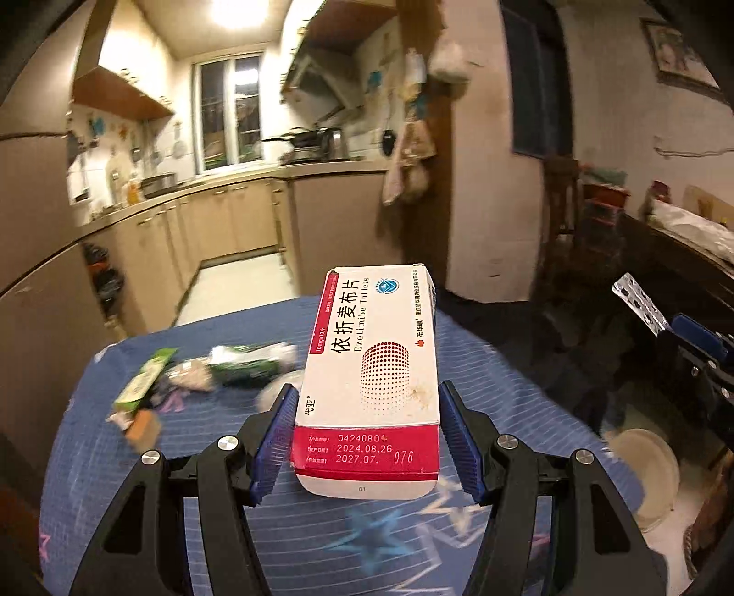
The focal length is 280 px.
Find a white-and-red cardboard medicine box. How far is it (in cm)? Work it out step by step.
Position in the image: (371, 380)
Edges: (302, 381), (438, 382)
Apparent size = sqrt((438 - 302)^2 + (382 - 381)^2) = 136 px
Actual size ≈ 5.8 cm
Depth = focal length * actual size / apparent size = 280 * 5.8 / 136 = 11.9 cm
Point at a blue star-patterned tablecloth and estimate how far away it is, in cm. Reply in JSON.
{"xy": [320, 540], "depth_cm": 18.6}
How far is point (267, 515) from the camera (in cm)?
20.4
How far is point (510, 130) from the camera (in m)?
0.929
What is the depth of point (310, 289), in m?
1.266
